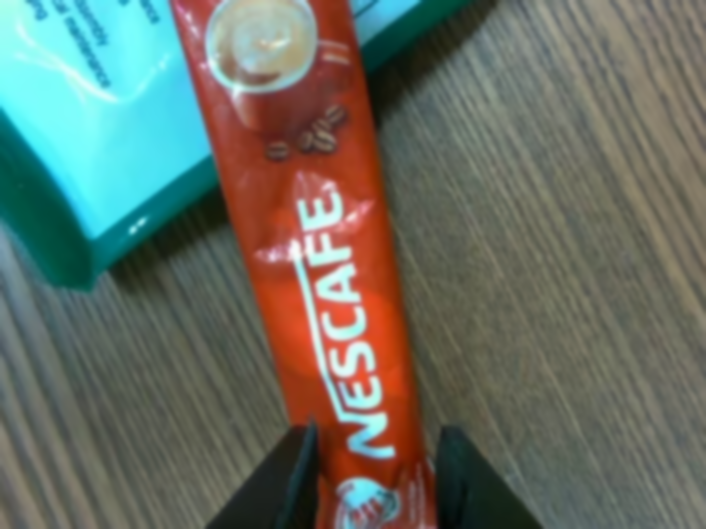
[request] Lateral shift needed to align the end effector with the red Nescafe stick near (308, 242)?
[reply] 0.4 inches to the left
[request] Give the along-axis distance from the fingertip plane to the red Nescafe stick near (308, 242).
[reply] 0.4 inches
